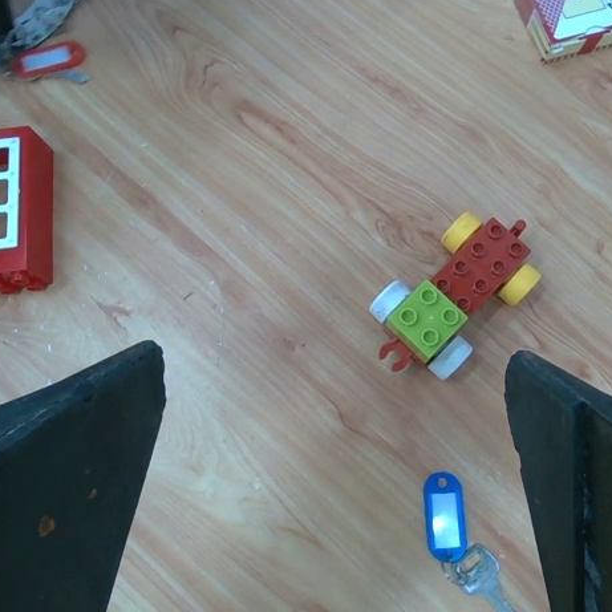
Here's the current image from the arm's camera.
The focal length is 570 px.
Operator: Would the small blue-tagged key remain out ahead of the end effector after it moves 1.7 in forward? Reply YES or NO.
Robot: NO.
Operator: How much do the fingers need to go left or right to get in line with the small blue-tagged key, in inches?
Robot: Right by 2.2 in.
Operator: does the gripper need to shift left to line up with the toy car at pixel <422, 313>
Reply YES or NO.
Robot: NO.
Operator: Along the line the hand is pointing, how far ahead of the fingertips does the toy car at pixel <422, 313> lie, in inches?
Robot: Around 4.3 in.
